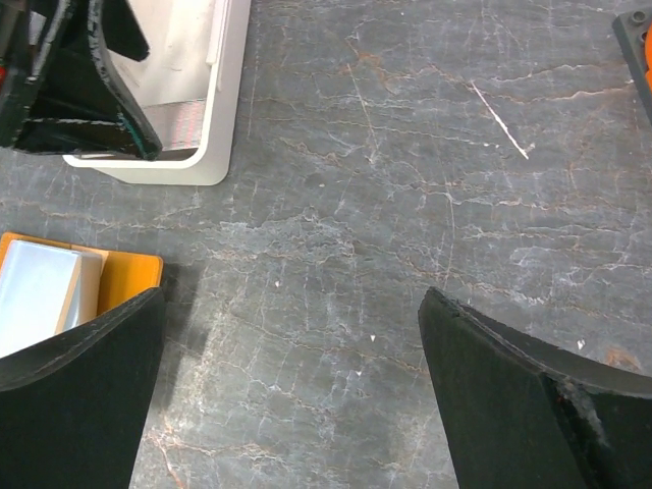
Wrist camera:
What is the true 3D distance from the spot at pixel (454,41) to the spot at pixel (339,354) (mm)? 239 millimetres
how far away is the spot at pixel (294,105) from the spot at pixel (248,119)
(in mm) 37 millimetres
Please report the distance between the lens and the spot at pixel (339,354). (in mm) 284 millimetres
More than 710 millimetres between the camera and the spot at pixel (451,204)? no
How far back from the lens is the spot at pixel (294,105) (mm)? 328 millimetres
